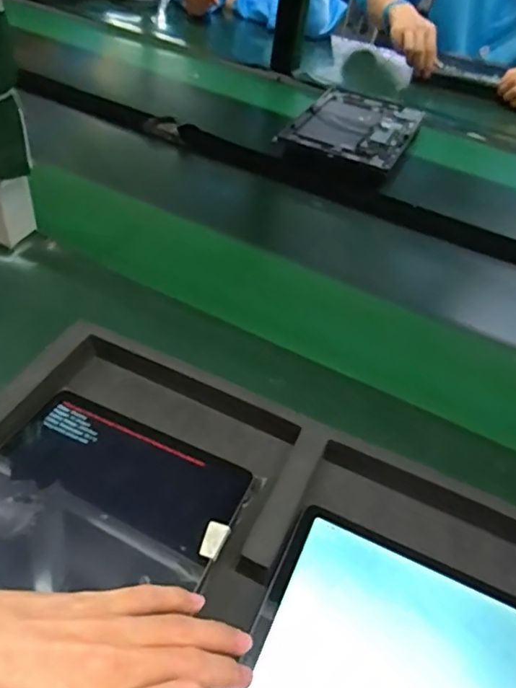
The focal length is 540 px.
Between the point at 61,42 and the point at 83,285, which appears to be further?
the point at 61,42

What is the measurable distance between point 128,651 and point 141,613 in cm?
2.6

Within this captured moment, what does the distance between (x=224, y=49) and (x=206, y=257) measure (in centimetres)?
99.9

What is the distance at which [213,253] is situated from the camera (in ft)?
2.049

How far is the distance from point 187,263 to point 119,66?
0.884 meters

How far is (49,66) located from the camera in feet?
3.901

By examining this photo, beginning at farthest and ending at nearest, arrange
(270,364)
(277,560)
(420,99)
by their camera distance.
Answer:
1. (420,99)
2. (270,364)
3. (277,560)

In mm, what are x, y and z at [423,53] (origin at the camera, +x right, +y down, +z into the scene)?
(319, -561, 1060)

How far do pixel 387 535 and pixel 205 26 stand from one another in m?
1.382

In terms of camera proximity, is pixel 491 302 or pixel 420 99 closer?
pixel 491 302

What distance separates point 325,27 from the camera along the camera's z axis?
125.1 cm

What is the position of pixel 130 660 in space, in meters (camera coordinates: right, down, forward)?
(-0.053, 0.132, 0.220)

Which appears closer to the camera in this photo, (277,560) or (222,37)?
(277,560)

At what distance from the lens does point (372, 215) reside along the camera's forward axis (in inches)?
31.22

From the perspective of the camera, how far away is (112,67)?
1.256m

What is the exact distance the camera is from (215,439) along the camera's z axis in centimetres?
40.6

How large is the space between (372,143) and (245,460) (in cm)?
57.2

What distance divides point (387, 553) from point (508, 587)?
77 mm

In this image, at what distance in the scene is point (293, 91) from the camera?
1.068 m

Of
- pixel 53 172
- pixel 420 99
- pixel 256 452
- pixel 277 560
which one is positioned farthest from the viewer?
pixel 420 99

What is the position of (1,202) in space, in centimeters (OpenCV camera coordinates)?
(-23.8, -13.1, 49.6)

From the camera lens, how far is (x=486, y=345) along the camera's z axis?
1.837ft

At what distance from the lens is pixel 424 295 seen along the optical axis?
0.771 metres
